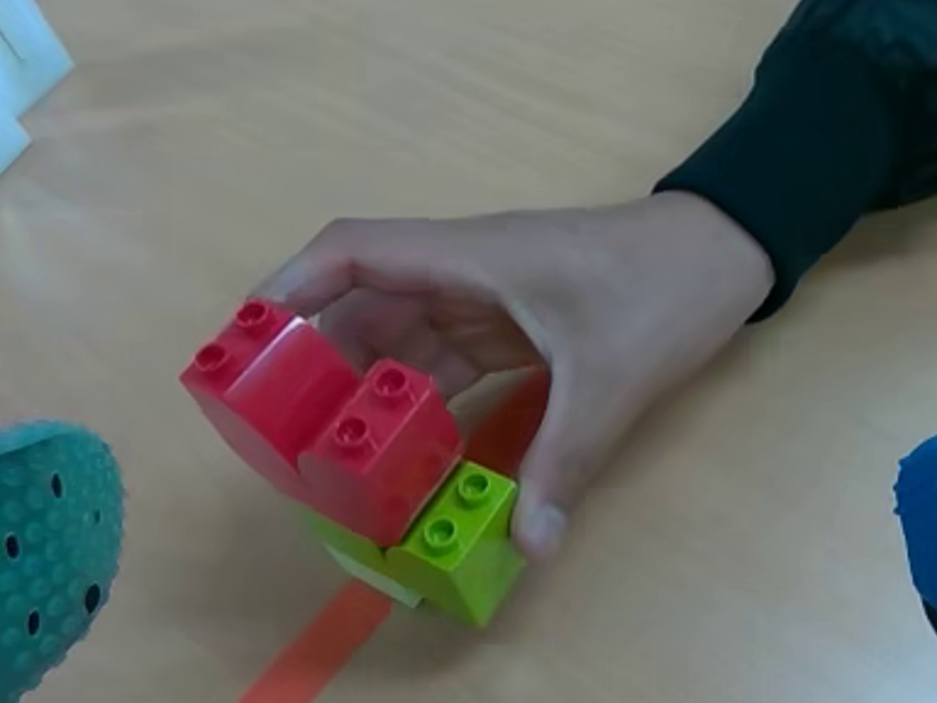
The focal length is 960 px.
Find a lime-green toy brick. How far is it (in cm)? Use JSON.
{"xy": [457, 557], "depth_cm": 25.8}
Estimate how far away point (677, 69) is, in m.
0.460
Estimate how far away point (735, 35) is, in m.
0.470
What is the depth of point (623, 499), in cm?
33.4
